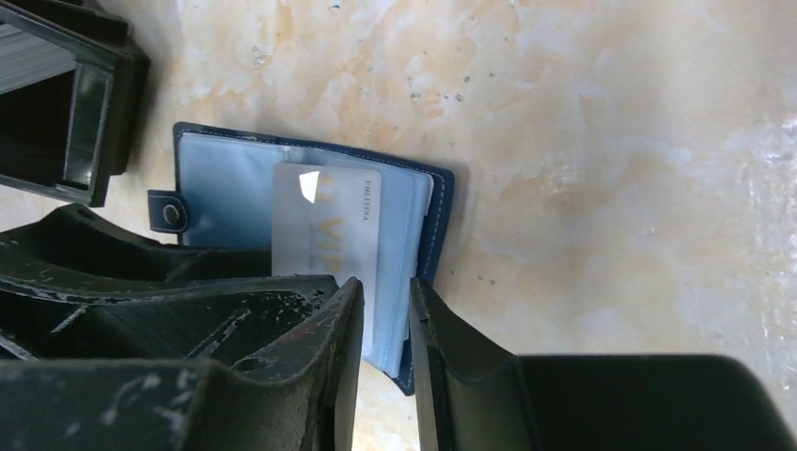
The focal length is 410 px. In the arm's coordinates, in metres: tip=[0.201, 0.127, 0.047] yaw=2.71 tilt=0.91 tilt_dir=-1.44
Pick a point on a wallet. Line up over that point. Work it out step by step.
Wallet: at (214, 210)
Going straight down, the gripper lands at: (429, 267)
Offset right in the picture ≈ -0.109 m
Offset up in the picture ≈ 0.020 m
Picture right, in the arm's axes = (cos(yaw), sin(yaw)) = (cos(2.71), sin(2.71)) = (-0.908, 0.418)
Picture up, in the arm's axes = (-sin(yaw), cos(yaw)) = (-0.418, -0.908)
Move = offset right · picture right + offset up · picture up = -0.109 · (-0.908, 0.418) + 0.020 · (-0.418, -0.908) = (0.091, -0.064) m
Goal = tip + move = (0.201, 0.127) + (0.091, -0.064) = (0.292, 0.063) m
Distance to move = √(0.091² + (-0.064)²) = 0.111 m
Lined up already (within 0.02 m)? 0.111 ≥ 0.02, so no
